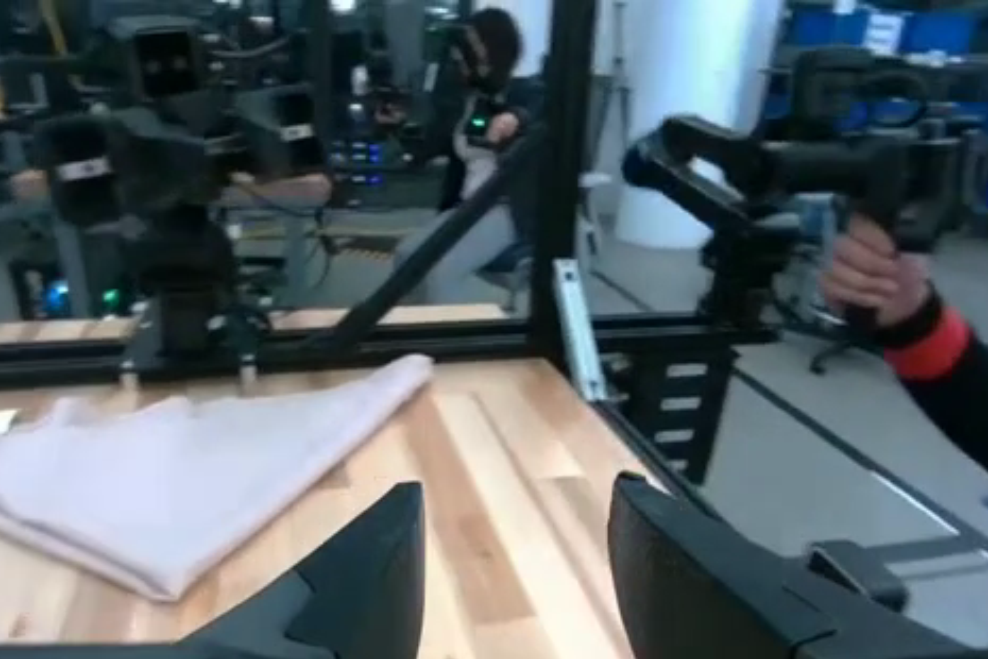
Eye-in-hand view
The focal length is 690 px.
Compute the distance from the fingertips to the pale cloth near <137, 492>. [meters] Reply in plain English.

The distance from the fingertips to the pale cloth near <137, 492> is 0.433 metres.

